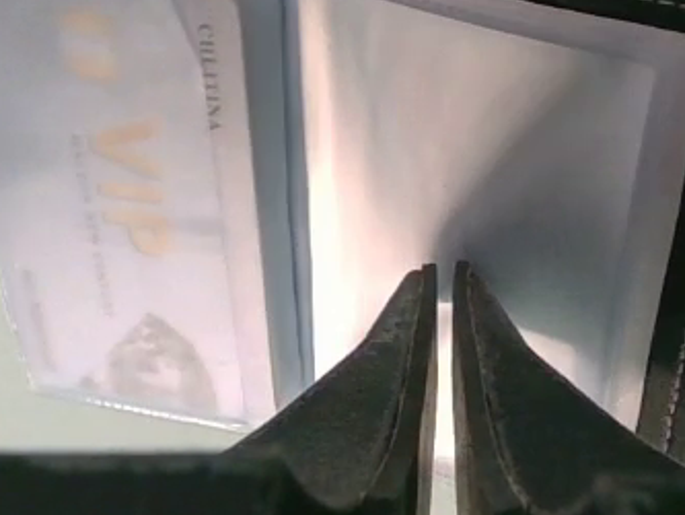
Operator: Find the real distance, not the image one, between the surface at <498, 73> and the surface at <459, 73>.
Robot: 0.6 centimeters
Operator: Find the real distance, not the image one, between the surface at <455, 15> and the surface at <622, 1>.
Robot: 2.4 centimeters
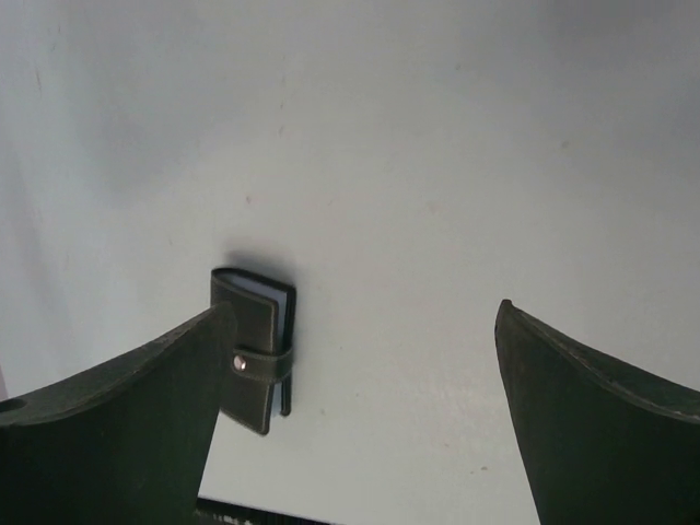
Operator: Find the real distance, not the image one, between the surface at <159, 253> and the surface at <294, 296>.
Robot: 16.0 centimeters
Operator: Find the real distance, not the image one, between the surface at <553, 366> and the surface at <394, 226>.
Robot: 18.1 centimeters
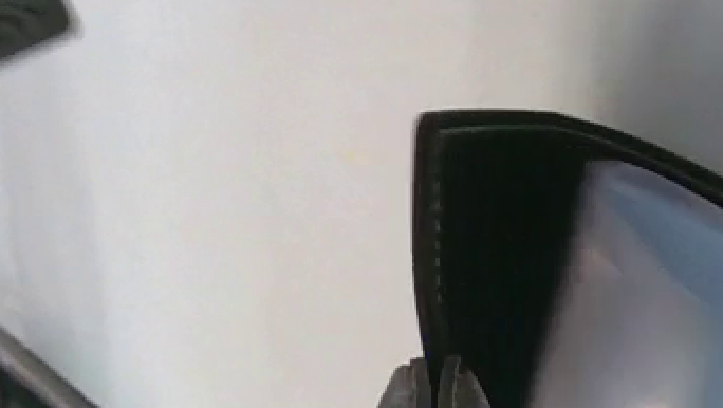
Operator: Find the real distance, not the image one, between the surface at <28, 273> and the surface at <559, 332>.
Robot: 33.9 centimeters
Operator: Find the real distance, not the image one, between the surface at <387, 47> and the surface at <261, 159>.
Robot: 7.1 centimeters
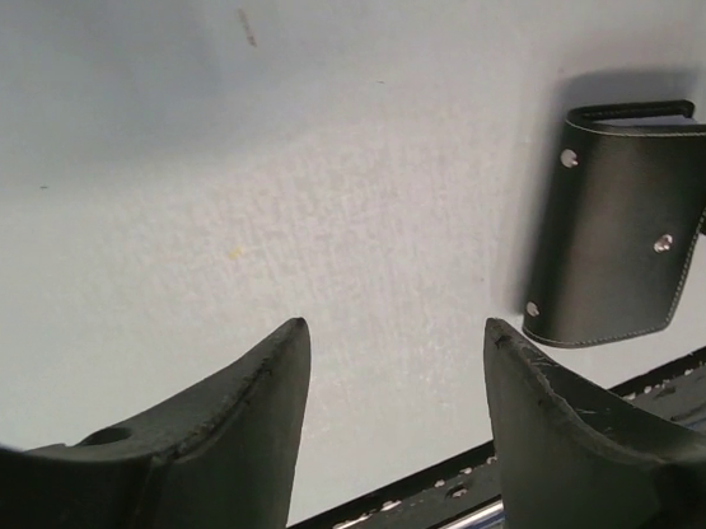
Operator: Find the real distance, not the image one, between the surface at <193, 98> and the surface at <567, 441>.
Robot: 14.3 centimeters
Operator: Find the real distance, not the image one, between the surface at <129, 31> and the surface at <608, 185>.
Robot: 17.2 centimeters
